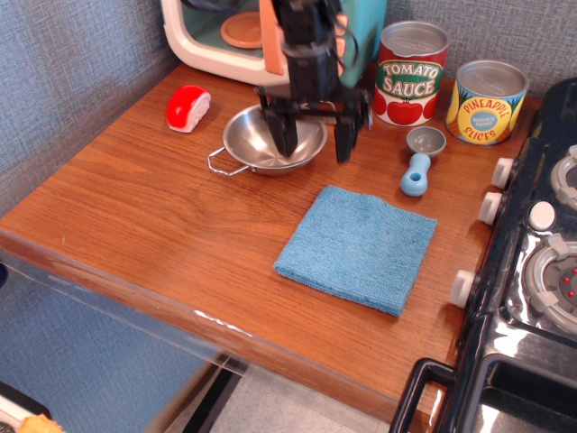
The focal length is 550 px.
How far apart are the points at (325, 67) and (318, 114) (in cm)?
4.2
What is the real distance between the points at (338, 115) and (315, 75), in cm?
4.3
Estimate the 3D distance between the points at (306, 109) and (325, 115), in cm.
1.8
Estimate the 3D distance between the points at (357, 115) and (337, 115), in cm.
1.7
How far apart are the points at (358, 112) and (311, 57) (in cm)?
6.5
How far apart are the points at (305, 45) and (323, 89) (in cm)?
4.2
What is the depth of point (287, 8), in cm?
41.0
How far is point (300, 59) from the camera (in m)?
0.435
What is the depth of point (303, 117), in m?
0.481
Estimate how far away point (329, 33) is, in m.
0.436
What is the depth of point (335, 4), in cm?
42.3
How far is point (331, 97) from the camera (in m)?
0.451
